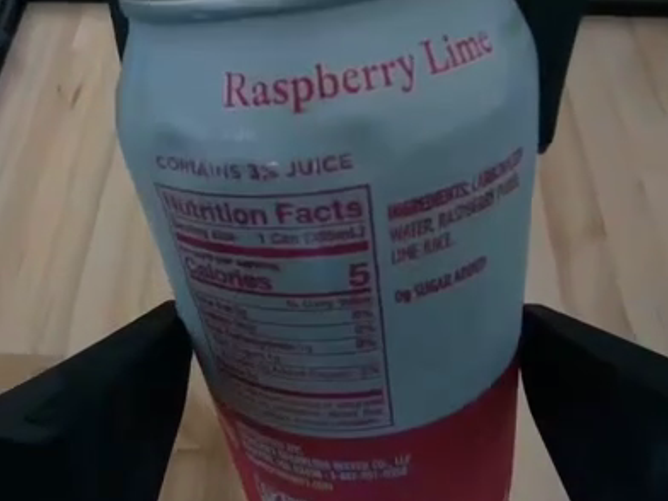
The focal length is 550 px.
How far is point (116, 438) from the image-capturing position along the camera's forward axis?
0.071 m

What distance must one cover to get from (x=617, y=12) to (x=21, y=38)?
643 mm

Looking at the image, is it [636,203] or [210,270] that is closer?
[210,270]

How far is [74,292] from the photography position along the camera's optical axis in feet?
1.408

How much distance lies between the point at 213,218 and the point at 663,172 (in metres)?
0.556

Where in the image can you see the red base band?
(282,438)

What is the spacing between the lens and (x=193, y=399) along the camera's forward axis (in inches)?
15.45

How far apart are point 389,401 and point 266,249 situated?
0.030 metres

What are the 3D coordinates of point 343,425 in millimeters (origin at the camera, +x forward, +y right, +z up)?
(82, 1, -26)

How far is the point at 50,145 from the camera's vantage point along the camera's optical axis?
0.493 metres

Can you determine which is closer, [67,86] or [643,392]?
[643,392]

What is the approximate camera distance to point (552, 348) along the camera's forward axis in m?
0.095

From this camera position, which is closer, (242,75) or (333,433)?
(242,75)

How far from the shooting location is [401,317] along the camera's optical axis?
0.071 metres

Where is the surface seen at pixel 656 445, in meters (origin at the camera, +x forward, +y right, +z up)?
(0.072, 0.041, -0.025)

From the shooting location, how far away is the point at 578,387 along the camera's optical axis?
8.8 cm

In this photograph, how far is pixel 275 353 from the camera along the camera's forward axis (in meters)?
0.076

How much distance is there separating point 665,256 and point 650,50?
25.4cm
